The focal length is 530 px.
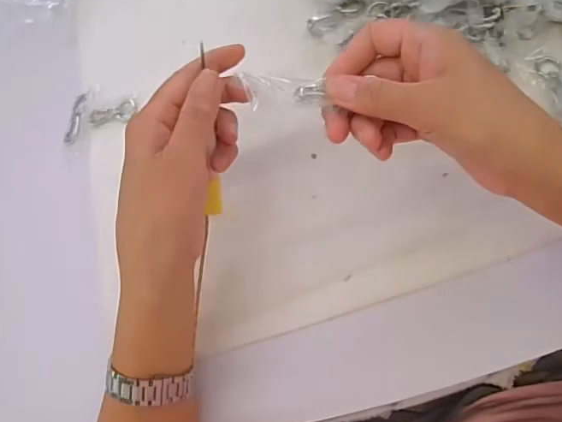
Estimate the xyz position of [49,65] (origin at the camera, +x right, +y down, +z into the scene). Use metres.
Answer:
(-0.282, -0.180, 0.583)

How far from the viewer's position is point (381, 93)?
0.974ft

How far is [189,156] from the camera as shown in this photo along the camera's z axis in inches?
13.01

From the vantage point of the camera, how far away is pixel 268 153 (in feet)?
1.407

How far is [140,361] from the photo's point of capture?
330 millimetres

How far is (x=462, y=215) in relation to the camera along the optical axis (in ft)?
1.184

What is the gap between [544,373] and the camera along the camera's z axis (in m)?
0.465

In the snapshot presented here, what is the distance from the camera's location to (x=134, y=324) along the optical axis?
12.98 inches

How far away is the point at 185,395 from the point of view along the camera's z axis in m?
0.349

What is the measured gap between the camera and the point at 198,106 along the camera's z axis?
1.104 ft
